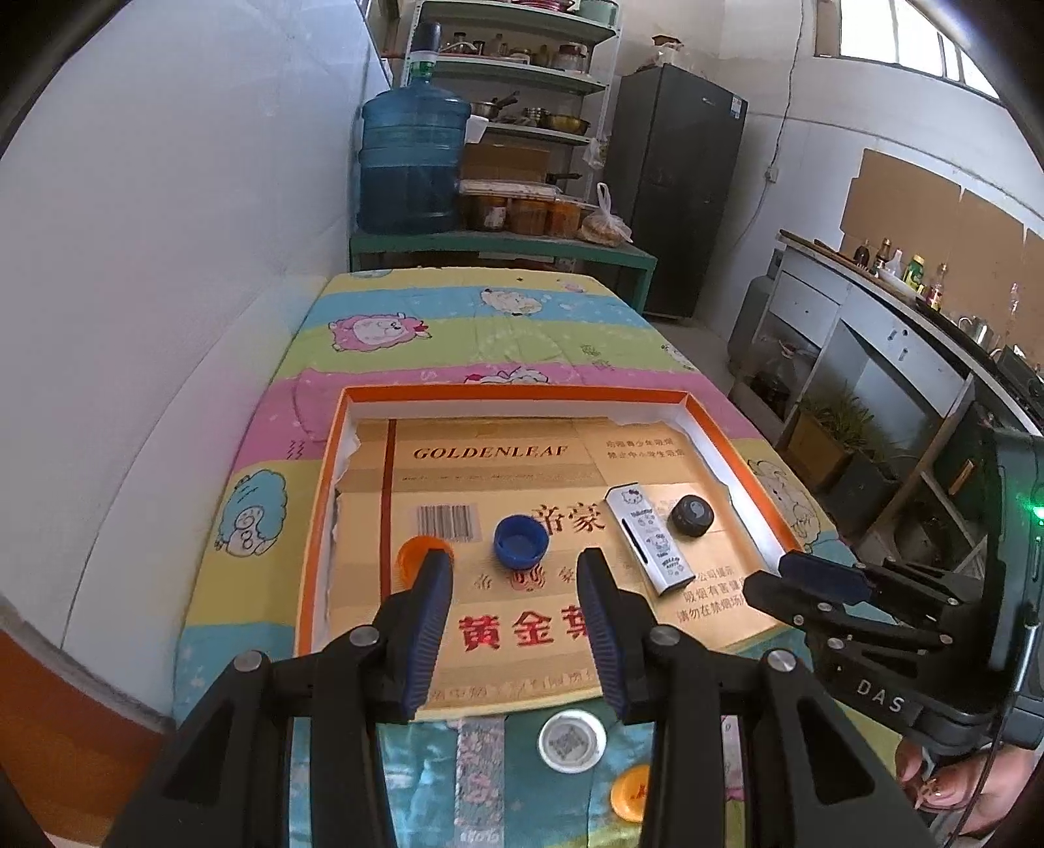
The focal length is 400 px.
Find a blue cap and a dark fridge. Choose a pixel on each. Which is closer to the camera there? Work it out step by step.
Blue cap: at (521, 539), depth ≈ 22.6 cm
Dark fridge: at (676, 183), depth ≈ 156.7 cm
Comparison: 22.6 < 156.7
Answer: blue cap
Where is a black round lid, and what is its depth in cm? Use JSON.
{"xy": [693, 516], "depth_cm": 25.3}
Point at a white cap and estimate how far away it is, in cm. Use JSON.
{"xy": [571, 741], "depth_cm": 14.5}
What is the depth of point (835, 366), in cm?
105.3
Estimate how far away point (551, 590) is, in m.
0.21
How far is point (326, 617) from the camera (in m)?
0.18
